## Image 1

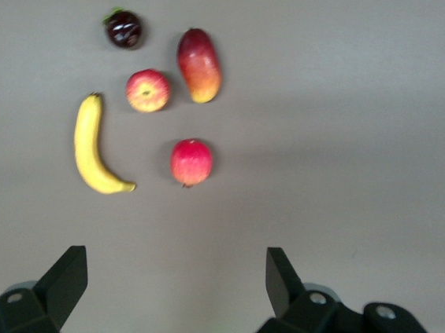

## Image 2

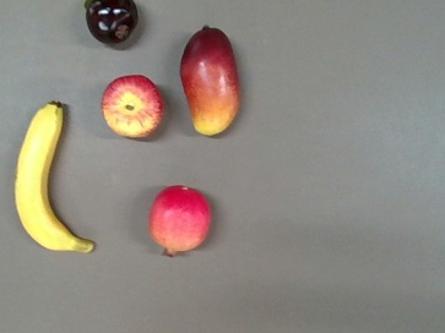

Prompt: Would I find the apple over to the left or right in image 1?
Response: left

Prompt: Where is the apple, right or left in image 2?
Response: left

